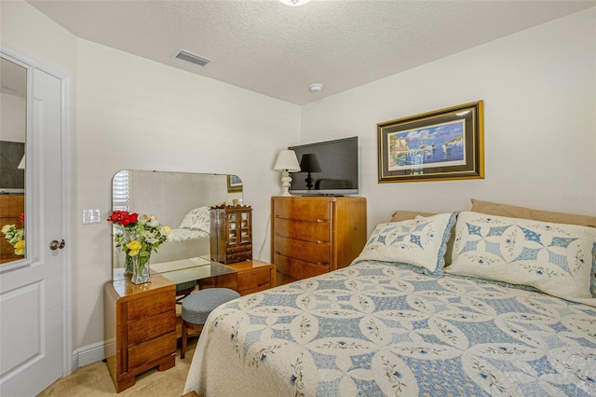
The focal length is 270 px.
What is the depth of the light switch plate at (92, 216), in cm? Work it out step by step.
Endpoints: (82, 216), (100, 216)
Physical size ≈ 15.0 cm
Size in the image = 100 − 82 = 18 px
Depth = focal length × physical size ÷ size in the image = 270 × 15.0 ÷ 18 = 225.0 cm
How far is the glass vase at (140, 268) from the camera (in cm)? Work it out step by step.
Endpoints: (140, 252), (140, 284)
Physical size ≈ 24.4 cm
Size in the image = 284 − 252 = 32 px
Depth = focal length × physical size ÷ size in the image = 270 × 24.4 ÷ 32 = 205.9 cm
